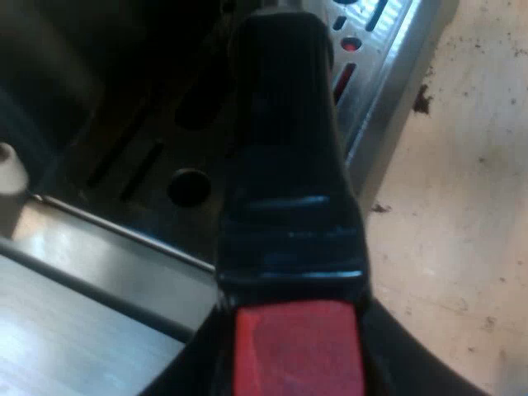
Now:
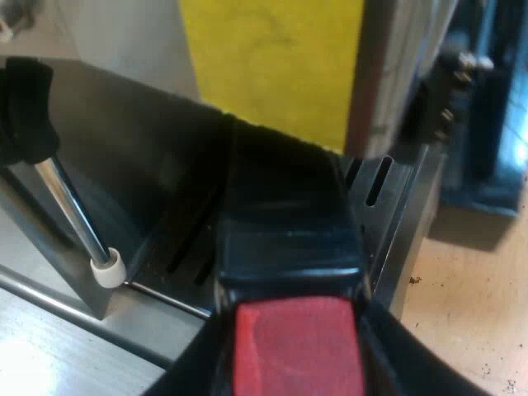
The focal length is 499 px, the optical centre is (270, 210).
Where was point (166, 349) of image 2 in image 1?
[80, 271]
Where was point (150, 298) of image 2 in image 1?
[64, 213]
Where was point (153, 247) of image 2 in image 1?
[71, 158]
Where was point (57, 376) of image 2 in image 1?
out of view
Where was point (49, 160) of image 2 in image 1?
out of view
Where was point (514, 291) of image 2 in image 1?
[498, 221]
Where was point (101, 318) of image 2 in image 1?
[6, 237]
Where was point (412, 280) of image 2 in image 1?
[382, 209]
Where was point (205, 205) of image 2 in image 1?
[137, 112]
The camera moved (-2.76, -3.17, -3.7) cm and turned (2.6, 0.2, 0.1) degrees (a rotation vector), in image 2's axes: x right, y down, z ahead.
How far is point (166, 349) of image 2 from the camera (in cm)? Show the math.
Match in image 1: (80, 271)
Lens distortion: small
Corrected for the turn = (80, 271) rotated by (-2.6, -0.2, -0.1) degrees = (77, 295)
Disparity in x = 77 - 166 = -89 px
Pixels from centre = 77 - 270 = -193 px
Depth = (focal length * move right - pixels from centre * move ahead) / disparity = (499 * (-2.76) - (-193) * (-3.7)) / (-89) = (-1377.24 - 714.1) / (-89) = -2091.34 / (-89) = 23.5 cm
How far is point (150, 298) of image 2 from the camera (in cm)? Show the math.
Match in image 1: (64, 213)
Lens distortion: small
Corrected for the turn = (64, 213) rotated by (-2.6, -0.2, -0.1) degrees = (62, 236)
Disparity in x = 62 - 150 = -88 px
Pixels from centre = 62 - 270 = -208 px
Depth = (focal length * move right - pixels from centre * move ahead) / disparity = (499 * (-2.76) - (-208) * (-3.7)) / (-88) = (-1377.24 - 769.6) / (-88) = -2146.84 / (-88) = 24.4 cm
